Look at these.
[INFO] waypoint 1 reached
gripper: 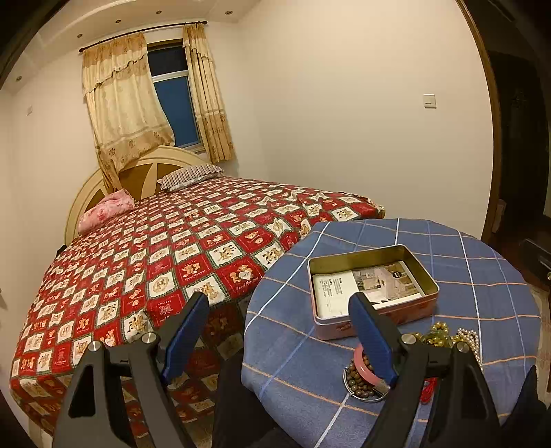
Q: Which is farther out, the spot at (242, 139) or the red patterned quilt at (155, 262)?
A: the spot at (242, 139)
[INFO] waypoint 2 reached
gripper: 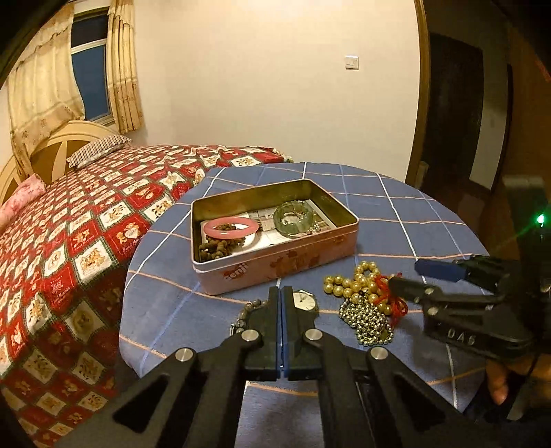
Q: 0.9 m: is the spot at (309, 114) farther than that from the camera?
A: yes
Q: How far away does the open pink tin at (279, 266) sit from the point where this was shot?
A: approximately 0.232 m
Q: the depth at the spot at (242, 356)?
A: approximately 0.067 m
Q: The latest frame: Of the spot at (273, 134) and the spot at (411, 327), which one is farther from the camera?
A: the spot at (273, 134)
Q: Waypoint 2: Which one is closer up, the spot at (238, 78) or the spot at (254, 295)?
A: the spot at (254, 295)
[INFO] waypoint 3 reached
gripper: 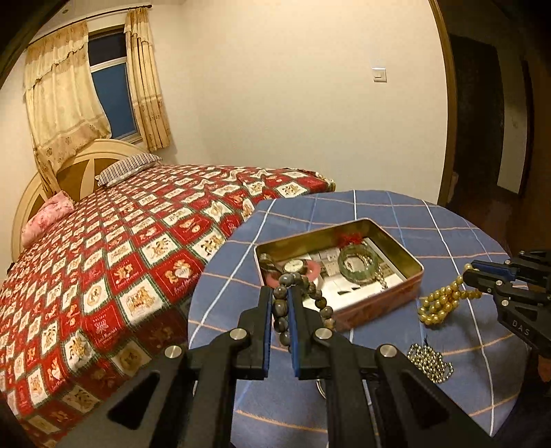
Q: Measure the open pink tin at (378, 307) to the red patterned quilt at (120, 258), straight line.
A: approximately 0.517 m
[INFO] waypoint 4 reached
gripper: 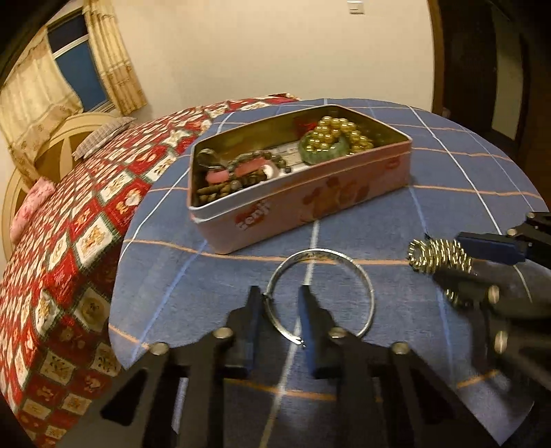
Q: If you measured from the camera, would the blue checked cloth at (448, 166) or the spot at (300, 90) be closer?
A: the blue checked cloth at (448, 166)
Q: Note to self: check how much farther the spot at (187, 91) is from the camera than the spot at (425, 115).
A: approximately 1.456 m
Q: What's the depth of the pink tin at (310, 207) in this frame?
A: approximately 0.160 m
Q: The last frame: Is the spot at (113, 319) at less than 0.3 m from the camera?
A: yes
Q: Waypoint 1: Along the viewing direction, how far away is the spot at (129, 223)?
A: approximately 1.148 m
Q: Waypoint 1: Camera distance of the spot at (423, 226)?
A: approximately 0.486 m
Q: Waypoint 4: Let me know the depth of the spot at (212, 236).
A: approximately 0.151 m
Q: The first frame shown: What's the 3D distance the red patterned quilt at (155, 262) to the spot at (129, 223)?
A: approximately 0.844 m
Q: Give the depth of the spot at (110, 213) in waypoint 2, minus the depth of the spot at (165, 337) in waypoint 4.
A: 0.267 m
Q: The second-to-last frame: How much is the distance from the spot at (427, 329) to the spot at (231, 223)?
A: approximately 0.429 m
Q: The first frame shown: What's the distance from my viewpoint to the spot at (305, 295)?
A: approximately 0.367 m
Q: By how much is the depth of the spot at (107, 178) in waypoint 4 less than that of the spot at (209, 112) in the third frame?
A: 1.614 m
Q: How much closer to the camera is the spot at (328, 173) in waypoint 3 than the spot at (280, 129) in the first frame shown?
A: 0.562 m
